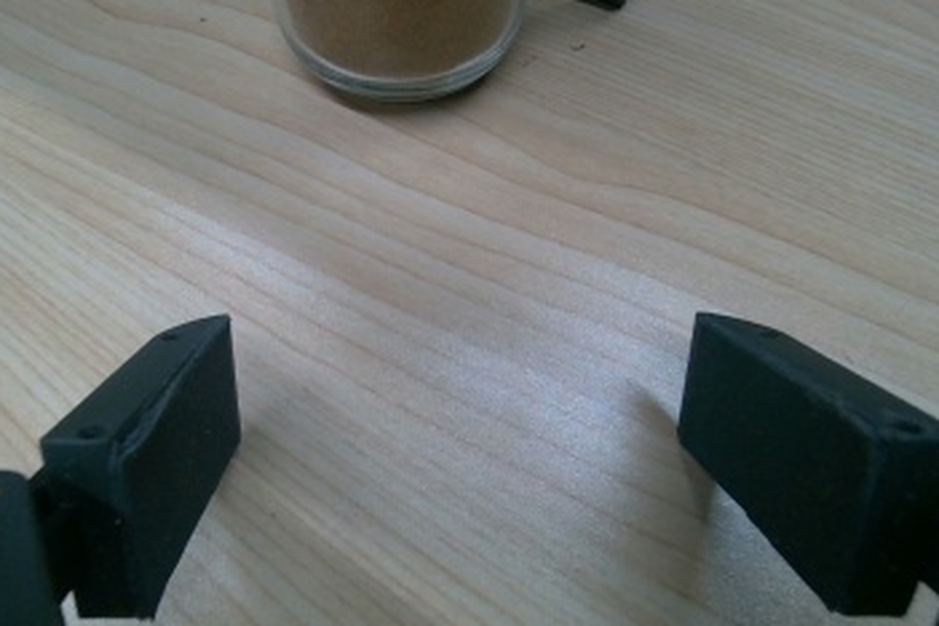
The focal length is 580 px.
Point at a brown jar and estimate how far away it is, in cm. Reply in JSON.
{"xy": [399, 30], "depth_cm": 12.7}
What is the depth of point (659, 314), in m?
0.121
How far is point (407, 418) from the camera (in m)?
0.110
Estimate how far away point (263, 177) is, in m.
0.138
